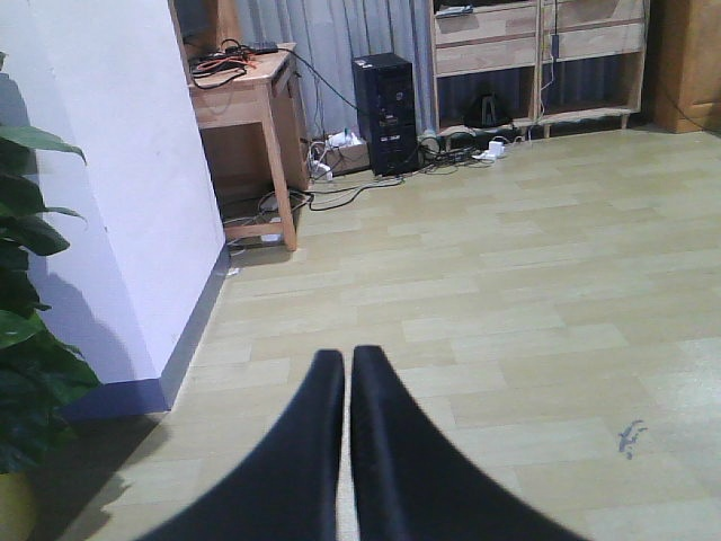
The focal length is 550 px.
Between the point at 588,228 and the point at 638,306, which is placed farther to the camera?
the point at 588,228

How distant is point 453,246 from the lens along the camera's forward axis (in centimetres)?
222.2

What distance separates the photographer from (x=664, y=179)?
2569mm

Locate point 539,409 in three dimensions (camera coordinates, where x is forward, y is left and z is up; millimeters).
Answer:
(1367, -467, -394)

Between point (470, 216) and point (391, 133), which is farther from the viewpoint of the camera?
point (391, 133)

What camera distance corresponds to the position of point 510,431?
4.320 feet

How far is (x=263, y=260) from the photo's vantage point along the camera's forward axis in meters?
2.324

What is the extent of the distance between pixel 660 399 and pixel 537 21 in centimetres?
234.0

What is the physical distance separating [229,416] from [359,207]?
144.7cm

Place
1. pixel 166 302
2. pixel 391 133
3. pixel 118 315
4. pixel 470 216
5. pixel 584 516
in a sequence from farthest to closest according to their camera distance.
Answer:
pixel 391 133 → pixel 470 216 → pixel 166 302 → pixel 118 315 → pixel 584 516

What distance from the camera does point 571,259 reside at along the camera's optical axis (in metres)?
2.009

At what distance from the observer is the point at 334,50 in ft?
11.475

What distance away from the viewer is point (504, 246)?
7.110 feet

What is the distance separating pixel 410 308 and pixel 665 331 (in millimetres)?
734

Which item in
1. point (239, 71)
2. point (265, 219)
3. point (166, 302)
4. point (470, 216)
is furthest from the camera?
point (265, 219)

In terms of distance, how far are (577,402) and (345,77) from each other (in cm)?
269.6

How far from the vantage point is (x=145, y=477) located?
1338mm

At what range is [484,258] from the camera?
2099 millimetres

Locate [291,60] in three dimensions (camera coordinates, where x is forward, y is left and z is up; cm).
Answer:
(287.3, 28.5, 96.1)

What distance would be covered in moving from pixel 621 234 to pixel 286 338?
1329mm

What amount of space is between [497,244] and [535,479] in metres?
1.141

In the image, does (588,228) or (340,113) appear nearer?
(588,228)

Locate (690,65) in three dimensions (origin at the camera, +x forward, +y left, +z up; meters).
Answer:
(2.978, -1.816, 0.963)
